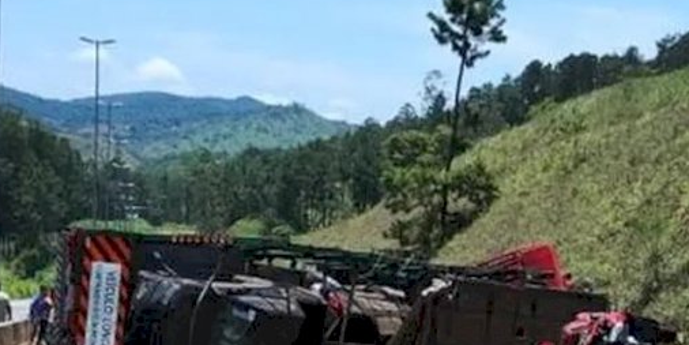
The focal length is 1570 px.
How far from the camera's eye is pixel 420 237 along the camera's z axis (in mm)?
71043

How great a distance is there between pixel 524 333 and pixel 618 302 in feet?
15.9

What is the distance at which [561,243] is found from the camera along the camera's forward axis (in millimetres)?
46119

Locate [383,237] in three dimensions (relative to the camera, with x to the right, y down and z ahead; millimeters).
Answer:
(1971, 3319, 79505)

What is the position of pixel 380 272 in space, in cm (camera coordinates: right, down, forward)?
(63, 172, 2711)

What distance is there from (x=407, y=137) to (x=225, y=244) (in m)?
48.6

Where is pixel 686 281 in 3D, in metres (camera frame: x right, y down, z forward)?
(6.08, 1.93, 27.70)

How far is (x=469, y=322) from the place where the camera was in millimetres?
24473

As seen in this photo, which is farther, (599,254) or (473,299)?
(599,254)

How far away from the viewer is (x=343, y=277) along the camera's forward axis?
27.1 m

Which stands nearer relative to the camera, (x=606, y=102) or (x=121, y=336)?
(x=121, y=336)

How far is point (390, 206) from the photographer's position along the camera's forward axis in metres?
72.8

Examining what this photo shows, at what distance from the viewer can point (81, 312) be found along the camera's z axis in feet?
79.6

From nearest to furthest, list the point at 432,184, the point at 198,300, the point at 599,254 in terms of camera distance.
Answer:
the point at 198,300 → the point at 599,254 → the point at 432,184

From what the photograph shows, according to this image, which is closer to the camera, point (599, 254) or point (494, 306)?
point (494, 306)

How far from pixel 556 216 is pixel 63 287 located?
30326 millimetres

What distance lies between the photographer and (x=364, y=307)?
2508 cm

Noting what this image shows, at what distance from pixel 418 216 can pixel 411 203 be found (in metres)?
2.00

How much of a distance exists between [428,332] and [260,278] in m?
3.83

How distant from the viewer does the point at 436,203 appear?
2778 inches

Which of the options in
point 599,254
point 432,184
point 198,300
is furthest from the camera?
point 432,184

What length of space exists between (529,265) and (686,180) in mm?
11680

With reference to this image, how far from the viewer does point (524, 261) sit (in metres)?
29.1
